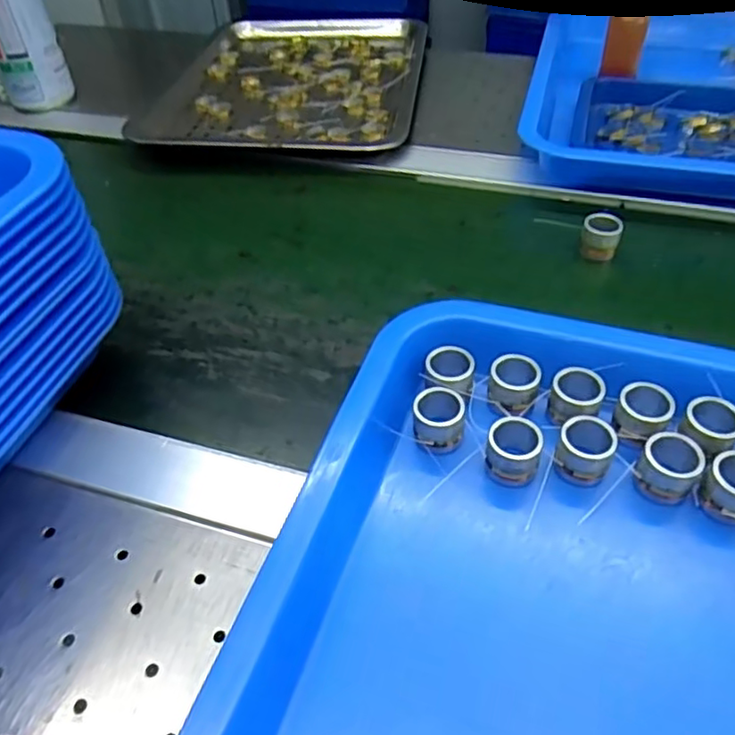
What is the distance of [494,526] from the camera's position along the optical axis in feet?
0.945

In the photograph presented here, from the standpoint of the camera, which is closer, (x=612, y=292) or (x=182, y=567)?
(x=182, y=567)

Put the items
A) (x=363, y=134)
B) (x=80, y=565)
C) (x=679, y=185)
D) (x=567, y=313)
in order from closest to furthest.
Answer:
(x=80, y=565) → (x=567, y=313) → (x=679, y=185) → (x=363, y=134)

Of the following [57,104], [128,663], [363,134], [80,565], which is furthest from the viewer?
[57,104]

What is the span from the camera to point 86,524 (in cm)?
30.2

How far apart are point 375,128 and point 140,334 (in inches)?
11.66

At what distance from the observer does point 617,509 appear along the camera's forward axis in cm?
29.1

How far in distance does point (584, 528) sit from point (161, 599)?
18.8 cm

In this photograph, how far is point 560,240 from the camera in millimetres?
453

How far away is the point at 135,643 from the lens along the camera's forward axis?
265 mm

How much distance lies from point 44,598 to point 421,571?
0.163m

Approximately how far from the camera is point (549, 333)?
33.1 cm

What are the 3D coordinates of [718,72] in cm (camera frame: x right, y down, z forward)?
(37.0, -31.1, 66.7)

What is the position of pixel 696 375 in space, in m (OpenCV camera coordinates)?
(0.161, 0.004, 0.311)

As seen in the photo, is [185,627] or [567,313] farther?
[567,313]

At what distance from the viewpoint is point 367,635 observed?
25.9cm

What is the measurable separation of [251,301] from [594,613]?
0.893 feet

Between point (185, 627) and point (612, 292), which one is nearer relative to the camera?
point (185, 627)

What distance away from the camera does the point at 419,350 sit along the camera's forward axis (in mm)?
328

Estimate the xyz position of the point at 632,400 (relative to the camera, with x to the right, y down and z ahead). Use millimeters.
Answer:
(129, 16, 309)

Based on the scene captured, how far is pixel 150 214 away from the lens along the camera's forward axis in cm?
49.6

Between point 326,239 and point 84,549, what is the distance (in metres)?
0.265

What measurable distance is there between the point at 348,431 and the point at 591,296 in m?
0.213
